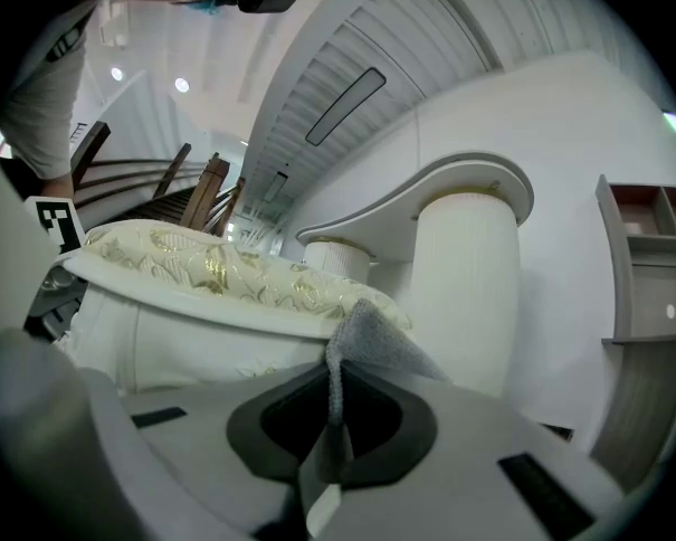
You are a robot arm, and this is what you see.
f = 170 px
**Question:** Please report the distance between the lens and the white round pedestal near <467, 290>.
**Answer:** About 27.8 cm from the camera.

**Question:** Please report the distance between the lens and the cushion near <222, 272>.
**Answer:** About 7.6 cm from the camera.

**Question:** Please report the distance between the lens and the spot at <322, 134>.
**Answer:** About 165.2 cm from the camera.

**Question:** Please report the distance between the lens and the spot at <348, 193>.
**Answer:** About 181.3 cm from the camera.

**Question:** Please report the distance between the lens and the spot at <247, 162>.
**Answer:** About 254.4 cm from the camera.

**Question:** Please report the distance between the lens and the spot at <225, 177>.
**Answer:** About 111.7 cm from the camera.

